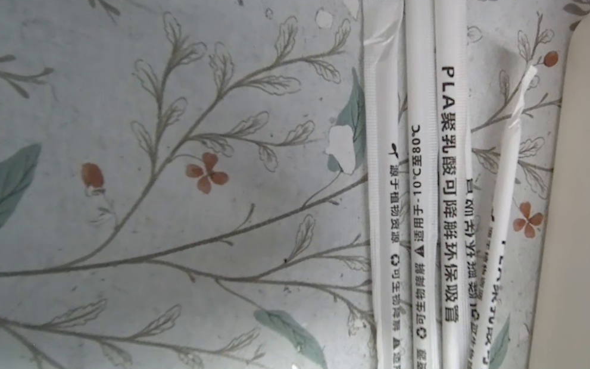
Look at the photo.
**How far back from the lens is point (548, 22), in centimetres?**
About 14.7 centimetres from the camera.

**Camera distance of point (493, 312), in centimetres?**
The camera is 14.8 centimetres from point (493, 312).

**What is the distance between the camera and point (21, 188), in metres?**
The depth is 0.131 metres.

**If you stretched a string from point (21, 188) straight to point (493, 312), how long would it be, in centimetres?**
That's roughly 16.3 centimetres.

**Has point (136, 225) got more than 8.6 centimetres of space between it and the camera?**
yes

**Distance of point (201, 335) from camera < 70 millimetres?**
no

